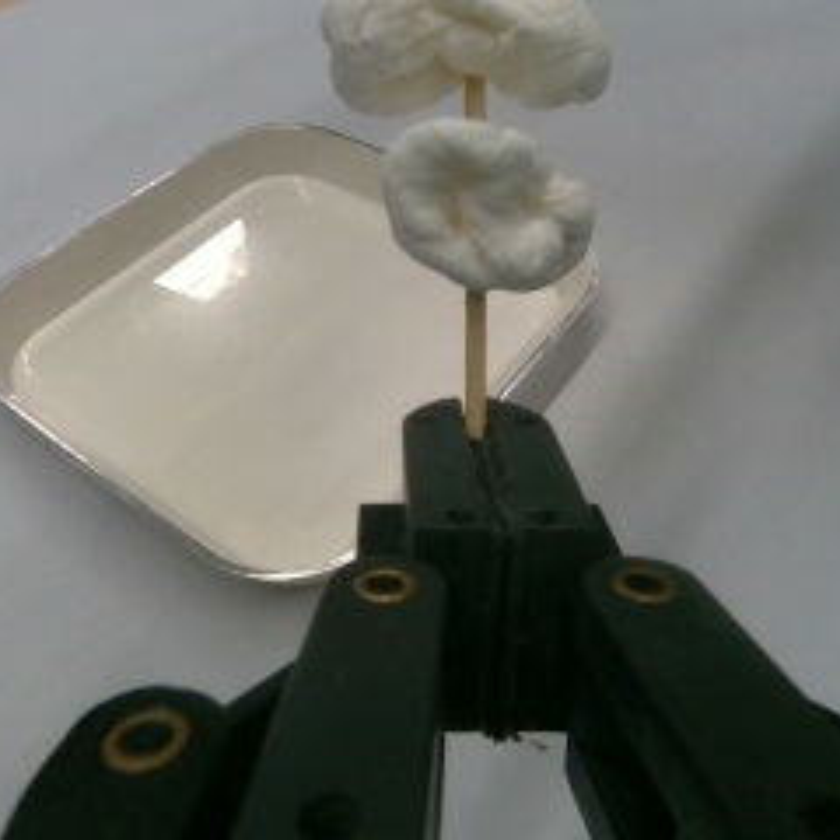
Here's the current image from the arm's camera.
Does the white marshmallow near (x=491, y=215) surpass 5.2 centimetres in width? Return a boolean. False
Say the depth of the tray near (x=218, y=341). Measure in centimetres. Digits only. 23.7
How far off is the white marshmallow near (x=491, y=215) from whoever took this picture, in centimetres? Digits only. 9.9
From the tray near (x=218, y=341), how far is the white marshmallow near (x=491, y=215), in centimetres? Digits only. 15.3
